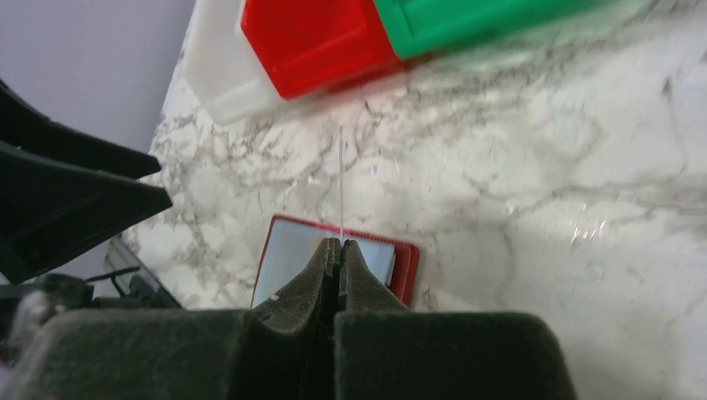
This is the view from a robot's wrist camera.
The distance between the lens and the point at (394, 32) is 21.7 centimeters.
The photo places the point at (397, 219) at a depth of 23.6 centimeters.
The photo places the point at (569, 292) at a depth of 16.2 centimeters.
Seen from the camera, the point at (235, 47) lies at a depth of 39.9 centimeters.
Comparing how far the point at (434, 52) and the point at (197, 284) are from the camera, the nearer is the point at (434, 52).
The z-distance from the camera to the point at (404, 184) is 23.8 centimeters.
